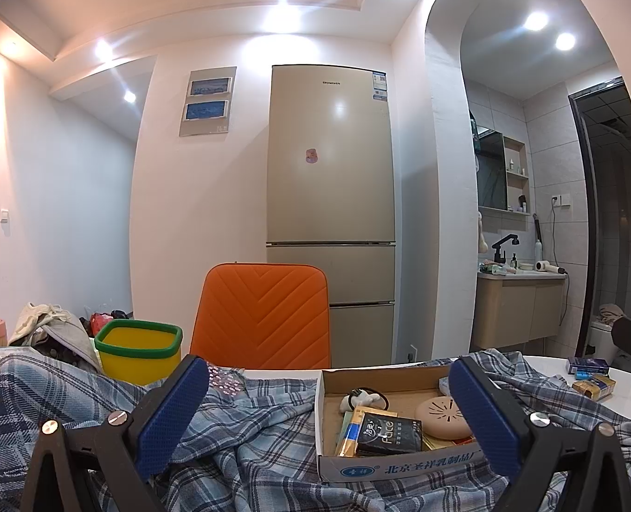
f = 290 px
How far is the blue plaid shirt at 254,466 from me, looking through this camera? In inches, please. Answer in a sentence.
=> The camera is separated from the blue plaid shirt at 254,466 by 8.2 inches.
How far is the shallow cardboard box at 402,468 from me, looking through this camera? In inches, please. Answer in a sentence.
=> The camera is separated from the shallow cardboard box at 402,468 by 7.9 inches.
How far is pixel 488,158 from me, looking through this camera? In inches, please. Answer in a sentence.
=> The camera is separated from pixel 488,158 by 64.6 inches.
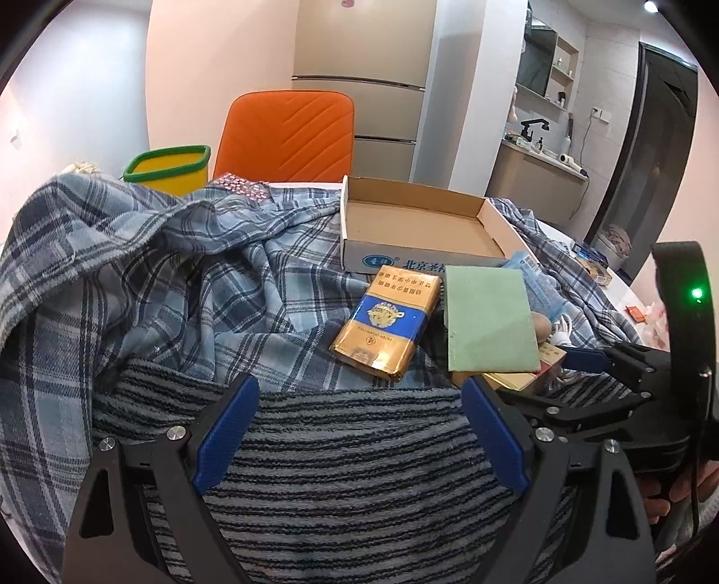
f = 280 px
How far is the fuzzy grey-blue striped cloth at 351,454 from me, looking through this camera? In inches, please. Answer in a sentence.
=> The camera is separated from the fuzzy grey-blue striped cloth at 351,454 by 4.7 inches.
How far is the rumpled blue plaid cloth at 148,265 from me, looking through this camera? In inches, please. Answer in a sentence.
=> The camera is separated from the rumpled blue plaid cloth at 148,265 by 7.1 inches.
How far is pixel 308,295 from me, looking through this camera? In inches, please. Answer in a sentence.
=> The camera is separated from pixel 308,295 by 10.0 inches.
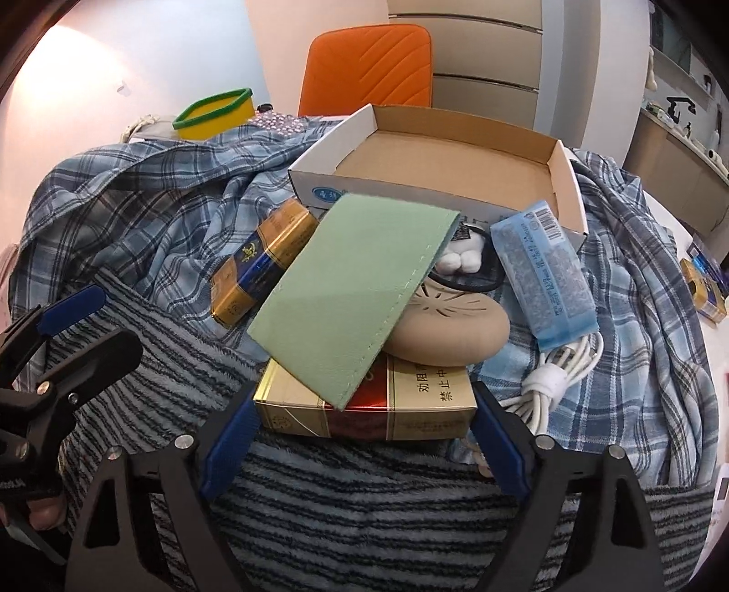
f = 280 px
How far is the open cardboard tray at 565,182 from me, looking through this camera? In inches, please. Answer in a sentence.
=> The camera is separated from the open cardboard tray at 565,182 by 7.5 inches.
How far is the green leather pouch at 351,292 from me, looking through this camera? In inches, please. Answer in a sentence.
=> The camera is separated from the green leather pouch at 351,292 by 4.5 inches.
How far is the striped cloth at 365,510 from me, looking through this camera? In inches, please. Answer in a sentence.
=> The camera is separated from the striped cloth at 365,510 by 3.7 inches.
